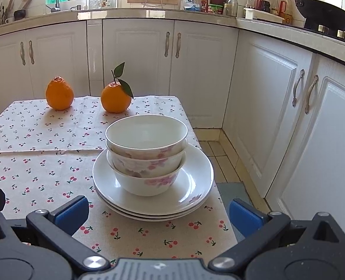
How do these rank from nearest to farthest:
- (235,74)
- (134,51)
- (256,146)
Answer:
(256,146) < (134,51) < (235,74)

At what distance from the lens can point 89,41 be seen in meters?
1.03

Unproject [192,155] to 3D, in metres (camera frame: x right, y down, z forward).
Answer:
(0.033, 0.026, 0.373)

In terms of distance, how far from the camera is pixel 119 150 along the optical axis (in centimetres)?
24.9

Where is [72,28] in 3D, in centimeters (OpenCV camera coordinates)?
(-52.1, -60.3, 96.9)

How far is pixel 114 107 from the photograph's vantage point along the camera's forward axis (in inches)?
21.46

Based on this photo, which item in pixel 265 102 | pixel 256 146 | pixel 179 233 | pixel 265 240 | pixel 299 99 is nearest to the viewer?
pixel 265 240

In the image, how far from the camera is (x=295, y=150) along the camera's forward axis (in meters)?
0.73

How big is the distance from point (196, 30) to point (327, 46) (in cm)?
75.5

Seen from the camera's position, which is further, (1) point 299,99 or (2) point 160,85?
(2) point 160,85

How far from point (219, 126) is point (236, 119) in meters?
0.21

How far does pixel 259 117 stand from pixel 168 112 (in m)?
0.58

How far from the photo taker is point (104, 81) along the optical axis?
3.841 ft

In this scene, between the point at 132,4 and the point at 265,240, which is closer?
the point at 265,240

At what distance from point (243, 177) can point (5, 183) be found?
110.1 cm

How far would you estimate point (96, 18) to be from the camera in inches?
36.92

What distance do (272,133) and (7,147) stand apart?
942mm

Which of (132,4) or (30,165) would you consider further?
(132,4)

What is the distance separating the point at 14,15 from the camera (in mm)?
1131

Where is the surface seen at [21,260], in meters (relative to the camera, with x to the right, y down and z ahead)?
(-0.043, 0.034, 0.044)

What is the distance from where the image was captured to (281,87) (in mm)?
784

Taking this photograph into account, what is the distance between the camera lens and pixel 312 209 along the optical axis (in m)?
0.62

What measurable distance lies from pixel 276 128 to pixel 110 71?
899 millimetres
